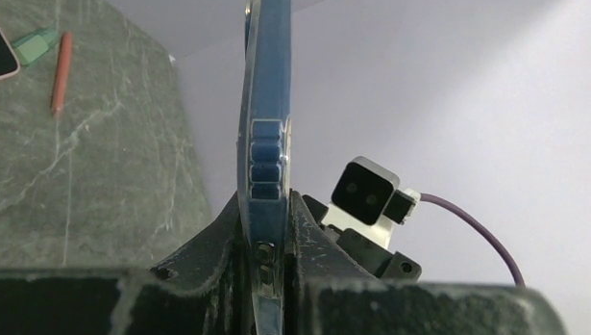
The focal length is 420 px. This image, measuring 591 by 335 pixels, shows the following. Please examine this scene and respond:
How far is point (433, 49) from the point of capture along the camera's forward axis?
849mm

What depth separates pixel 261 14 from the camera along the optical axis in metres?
0.103

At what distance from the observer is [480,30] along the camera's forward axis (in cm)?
83.8

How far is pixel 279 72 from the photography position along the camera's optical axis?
0.092m

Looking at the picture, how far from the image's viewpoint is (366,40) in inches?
34.39

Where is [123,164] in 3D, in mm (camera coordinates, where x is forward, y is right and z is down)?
(566, -236, -5)

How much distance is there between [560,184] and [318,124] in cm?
47.6

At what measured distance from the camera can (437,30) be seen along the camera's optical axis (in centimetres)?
85.2

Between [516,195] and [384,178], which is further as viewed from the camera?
[516,195]

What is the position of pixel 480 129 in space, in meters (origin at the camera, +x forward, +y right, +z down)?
(0.817, 0.366, -0.075)

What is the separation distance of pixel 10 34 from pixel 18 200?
187 mm

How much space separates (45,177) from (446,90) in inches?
28.29

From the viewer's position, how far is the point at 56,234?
406mm

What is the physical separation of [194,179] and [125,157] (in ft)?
0.763

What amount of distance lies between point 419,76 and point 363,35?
0.485ft

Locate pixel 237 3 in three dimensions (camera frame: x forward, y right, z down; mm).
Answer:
(804, -114, -325)

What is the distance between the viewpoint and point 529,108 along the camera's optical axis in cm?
80.8

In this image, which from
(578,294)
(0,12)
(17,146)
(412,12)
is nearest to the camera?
(17,146)

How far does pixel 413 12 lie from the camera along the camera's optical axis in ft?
2.834

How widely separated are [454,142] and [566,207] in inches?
9.17

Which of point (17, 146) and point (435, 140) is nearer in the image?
point (17, 146)

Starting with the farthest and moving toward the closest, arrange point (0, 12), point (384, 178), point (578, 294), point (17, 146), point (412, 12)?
point (412, 12), point (578, 294), point (0, 12), point (17, 146), point (384, 178)

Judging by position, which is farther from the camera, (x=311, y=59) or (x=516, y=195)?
(x=311, y=59)
